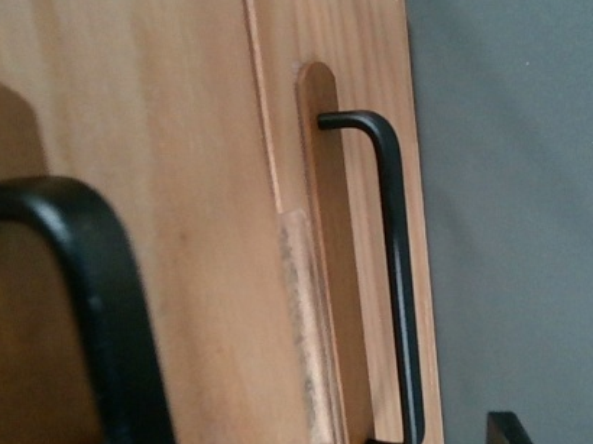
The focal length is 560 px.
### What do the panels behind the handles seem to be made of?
Wood

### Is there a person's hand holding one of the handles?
No, nobody's hand is on either handle.

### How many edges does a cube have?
Twelve edges

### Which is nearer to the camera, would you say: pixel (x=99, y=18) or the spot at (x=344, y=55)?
pixel (x=99, y=18)

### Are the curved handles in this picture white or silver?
Black

